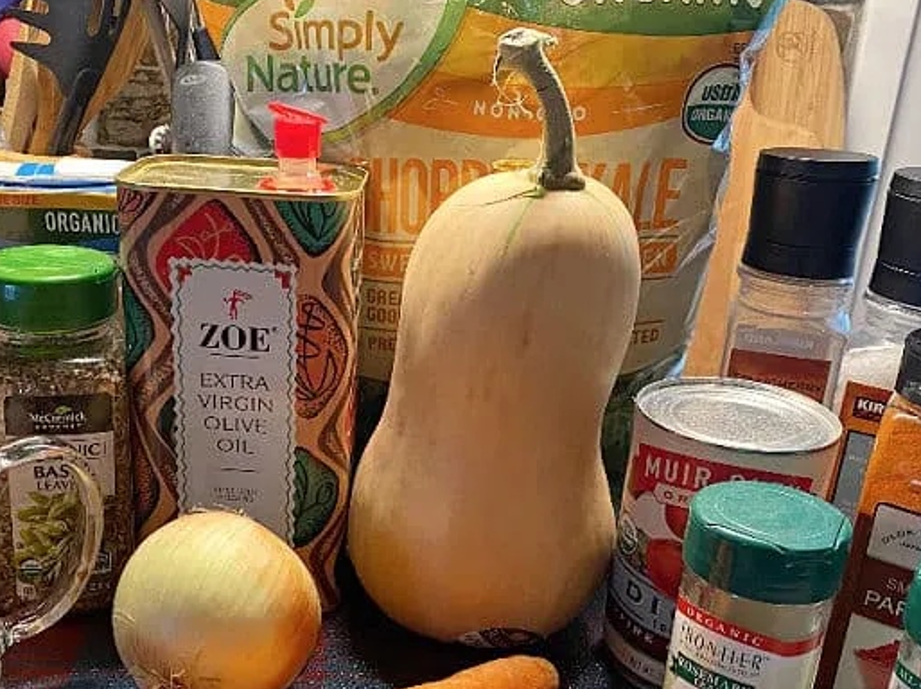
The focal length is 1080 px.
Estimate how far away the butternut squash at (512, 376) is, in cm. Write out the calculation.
Endpoints: (535, 29), (469, 645)
Real size ≈ 35.1 cm
Size in pixels = sqrt((535 - 469)^2 + (645 - 29)^2) = 620 px
Depth = focal length * real size / size in pixels = 1080 * 35.1 / 620 = 61.1 cm
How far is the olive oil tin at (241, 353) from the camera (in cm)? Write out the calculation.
Endpoints: (343, 167), (326, 607)
Real size ≈ 25.8 cm
Size in pixels = sqrt((343 - 326)^2 + (607 - 167)^2) = 440 px
Depth = focal length * real size / size in pixels = 1080 * 25.8 / 440 = 63.3 cm
